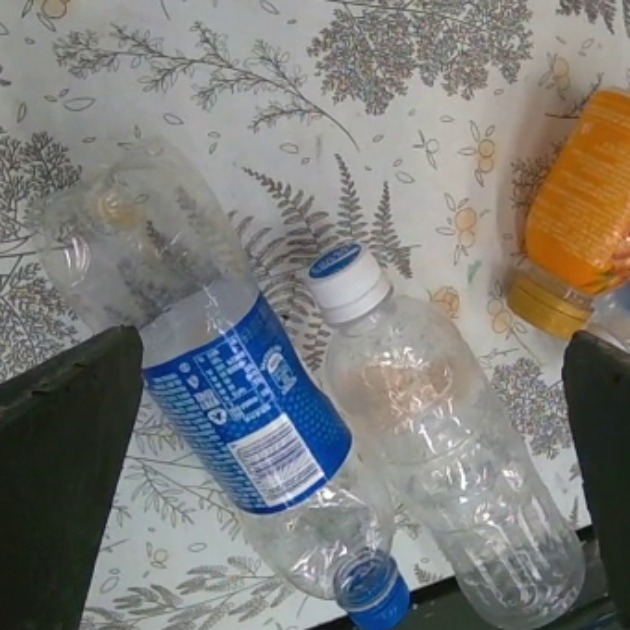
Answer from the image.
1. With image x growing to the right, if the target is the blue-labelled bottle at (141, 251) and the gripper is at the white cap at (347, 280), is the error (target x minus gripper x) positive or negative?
negative
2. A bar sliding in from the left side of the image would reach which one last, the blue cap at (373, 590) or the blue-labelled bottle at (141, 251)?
the blue cap
